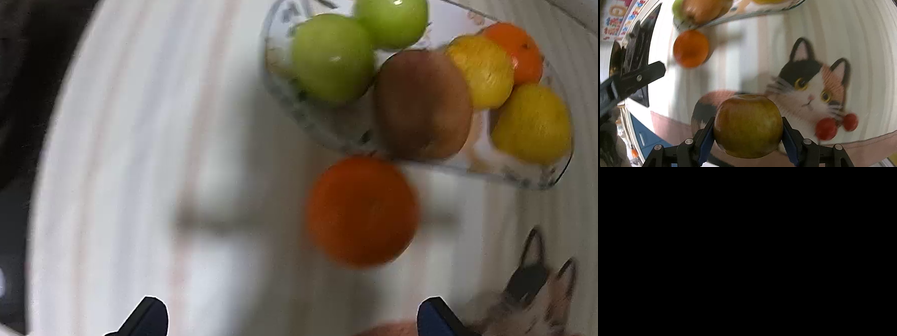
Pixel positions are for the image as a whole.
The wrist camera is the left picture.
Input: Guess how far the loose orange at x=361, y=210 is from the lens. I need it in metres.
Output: 0.152 metres
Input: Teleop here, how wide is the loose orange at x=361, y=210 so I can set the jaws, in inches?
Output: 2.4 inches
